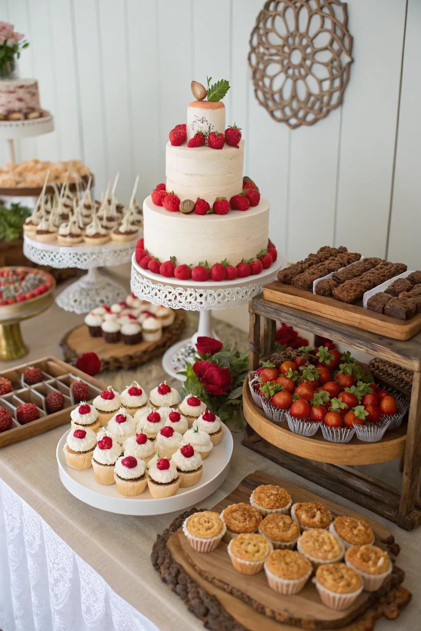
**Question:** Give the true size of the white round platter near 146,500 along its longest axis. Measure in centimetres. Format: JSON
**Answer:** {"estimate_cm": 26}

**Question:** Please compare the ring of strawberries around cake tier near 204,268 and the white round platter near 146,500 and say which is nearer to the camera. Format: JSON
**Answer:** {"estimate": "white round platter"}

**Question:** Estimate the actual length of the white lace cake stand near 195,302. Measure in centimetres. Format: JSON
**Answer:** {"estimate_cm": 27}

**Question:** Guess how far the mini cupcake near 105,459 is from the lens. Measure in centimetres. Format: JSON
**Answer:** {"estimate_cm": 156}

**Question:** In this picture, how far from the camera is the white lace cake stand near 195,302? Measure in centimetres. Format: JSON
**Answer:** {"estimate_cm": 177}

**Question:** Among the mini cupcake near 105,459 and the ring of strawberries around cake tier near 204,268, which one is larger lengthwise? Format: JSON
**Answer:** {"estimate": "ring of strawberries around cake tier"}

